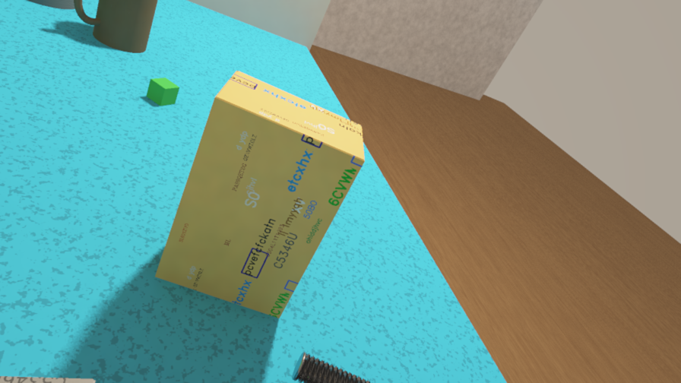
1. Camera-to-box at (260, 195) range?
Options: 6.7 inches | 12.1 inches | 3.8 inches | 21.7 inches
12.1 inches
2. Camera-to-point at (45, 289) range?
Options: 2.8 inches | 5.7 inches | 11.7 inches
11.7 inches
3. Camera-to-point at (182, 233) range?
Options: 20.4 inches | 32.7 inches | 12.7 inches
12.7 inches
4. Camera-to-block at (163, 91) range?
Options: 38.0 inches | 21.9 inches
21.9 inches
5. Camera-to-point at (384, 205) range?
Options: 48.1 inches | 24.1 inches
24.1 inches
